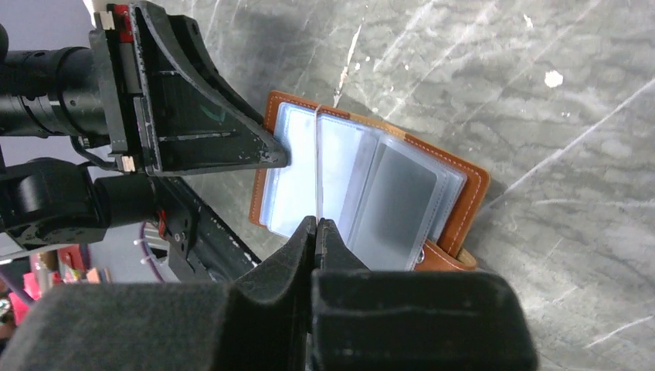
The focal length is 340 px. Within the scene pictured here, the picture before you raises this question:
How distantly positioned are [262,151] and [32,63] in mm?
150

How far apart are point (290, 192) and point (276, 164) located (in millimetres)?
23

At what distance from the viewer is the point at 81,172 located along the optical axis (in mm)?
359

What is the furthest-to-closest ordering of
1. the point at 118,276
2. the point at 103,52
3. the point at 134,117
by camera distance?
1. the point at 118,276
2. the point at 134,117
3. the point at 103,52

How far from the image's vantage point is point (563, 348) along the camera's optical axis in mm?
164

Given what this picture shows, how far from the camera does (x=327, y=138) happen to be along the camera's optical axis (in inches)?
8.49

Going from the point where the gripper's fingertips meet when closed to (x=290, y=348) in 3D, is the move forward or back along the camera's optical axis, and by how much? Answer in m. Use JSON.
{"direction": "back", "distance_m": 0.090}

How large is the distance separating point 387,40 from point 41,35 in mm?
606

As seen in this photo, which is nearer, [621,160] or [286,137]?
[621,160]

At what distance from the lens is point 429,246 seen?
173mm

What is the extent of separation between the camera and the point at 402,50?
19.8cm

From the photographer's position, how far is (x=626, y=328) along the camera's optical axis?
14.7 cm

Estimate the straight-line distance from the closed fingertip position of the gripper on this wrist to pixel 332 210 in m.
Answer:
0.07

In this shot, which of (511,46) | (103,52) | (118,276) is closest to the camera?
(511,46)

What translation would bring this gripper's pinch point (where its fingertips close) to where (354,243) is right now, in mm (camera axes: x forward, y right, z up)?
(65, 19, -20)

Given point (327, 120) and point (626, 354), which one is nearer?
point (626, 354)

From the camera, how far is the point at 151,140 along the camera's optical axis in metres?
0.21

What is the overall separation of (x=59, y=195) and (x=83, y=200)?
2.0 centimetres

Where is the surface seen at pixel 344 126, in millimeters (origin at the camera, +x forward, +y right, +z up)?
(209, 6, 36)

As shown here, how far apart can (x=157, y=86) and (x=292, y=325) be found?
198 mm

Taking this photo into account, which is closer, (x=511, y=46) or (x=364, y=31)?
(x=511, y=46)

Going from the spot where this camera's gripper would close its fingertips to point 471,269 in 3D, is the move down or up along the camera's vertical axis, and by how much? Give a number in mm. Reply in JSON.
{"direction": "down", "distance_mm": 23}

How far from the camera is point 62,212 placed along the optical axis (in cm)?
32.5

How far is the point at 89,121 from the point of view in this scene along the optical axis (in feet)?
0.70

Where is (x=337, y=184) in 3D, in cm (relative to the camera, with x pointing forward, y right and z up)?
(21.8, 0.2, 0.0)

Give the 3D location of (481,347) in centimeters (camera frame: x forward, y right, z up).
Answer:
(2.9, 1.3, -1.4)

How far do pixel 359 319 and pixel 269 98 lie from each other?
0.22 m
